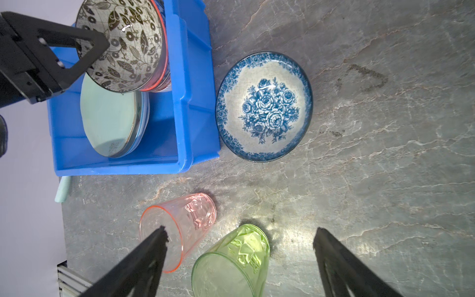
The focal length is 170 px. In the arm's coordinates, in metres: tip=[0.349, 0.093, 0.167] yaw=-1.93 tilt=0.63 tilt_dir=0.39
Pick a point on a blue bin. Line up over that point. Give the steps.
Blue bin: pixel (180, 140)
Where the gripper would land: (287, 178)
Offset right in the picture ≈ -0.101 m
Offset up in the picture ≈ 0.051 m
Picture right, in the arm's axes = (cos(yaw), sin(yaw)) = (cos(-1.93), sin(-1.93)) = (-0.352, -0.936)
Picture up, in the arm's axes = (-sin(yaw), cos(yaw)) = (0.936, -0.352)
Move = offset right × picture right + offset up × picture up = -0.101 × (-0.352, -0.936) + 0.051 × (0.936, -0.352) = (0.083, 0.077) m
New position = tip + move = (0.349, 0.093) + (0.083, 0.077) = (0.432, 0.170) m
Distance to move = √(0.083² + 0.077²) = 0.113 m
Lined up to begin with (within 0.02 m)? 0.113 ≥ 0.02, so no
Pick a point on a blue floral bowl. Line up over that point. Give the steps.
Blue floral bowl: pixel (264, 103)
Where the gripper would land: (287, 178)
Offset right in the picture ≈ -0.030 m
Offset up in the picture ≈ 0.099 m
Picture right, in the arm's axes = (cos(yaw), sin(yaw)) = (cos(-1.93), sin(-1.93)) = (-0.352, -0.936)
Picture up, in the arm's axes = (-sin(yaw), cos(yaw)) = (0.936, -0.352)
Move = offset right × picture right + offset up × picture up = -0.030 × (-0.352, -0.936) + 0.099 × (0.936, -0.352) = (0.103, -0.007) m
New position = tip + move = (0.349, 0.093) + (0.103, -0.007) = (0.452, 0.086) m
Distance to move = √(0.103² + (-0.007)²) = 0.103 m
Lined up to begin with (within 0.02 m)? 0.103 ≥ 0.02, so no
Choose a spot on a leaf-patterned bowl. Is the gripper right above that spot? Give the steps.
Leaf-patterned bowl: pixel (129, 68)
Where the gripper would land: (287, 178)
Offset right in the picture ≈ -0.217 m
Offset up in the picture ≈ 0.150 m
Picture right, in the arm's axes = (cos(yaw), sin(yaw)) = (cos(-1.93), sin(-1.93)) = (-0.352, -0.936)
Picture up, in the arm's axes = (-sin(yaw), cos(yaw)) = (0.936, -0.352)
Move = offset right × picture right + offset up × picture up = -0.217 × (-0.352, -0.936) + 0.150 × (0.936, -0.352) = (0.217, 0.150) m
New position = tip + move = (0.349, 0.093) + (0.217, 0.150) = (0.566, 0.243) m
Distance to move = √(0.217² + 0.150²) = 0.264 m
Lined up (within 0.02 m)? 0.264 ≥ 0.02, so no
